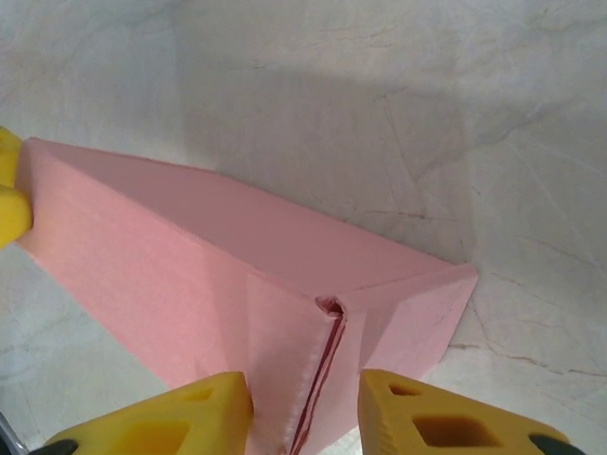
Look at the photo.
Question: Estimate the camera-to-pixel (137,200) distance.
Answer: I'd estimate 12.0 centimetres.

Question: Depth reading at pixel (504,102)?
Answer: It's about 16.6 centimetres away.

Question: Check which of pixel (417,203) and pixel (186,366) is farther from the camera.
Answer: It's pixel (417,203).

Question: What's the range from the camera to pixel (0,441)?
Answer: 36.6 centimetres.

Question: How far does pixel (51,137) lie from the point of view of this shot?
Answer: 36.5 centimetres from the camera.

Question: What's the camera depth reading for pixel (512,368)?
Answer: Its depth is about 15.6 centimetres.

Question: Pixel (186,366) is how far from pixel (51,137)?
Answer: 34.2 centimetres

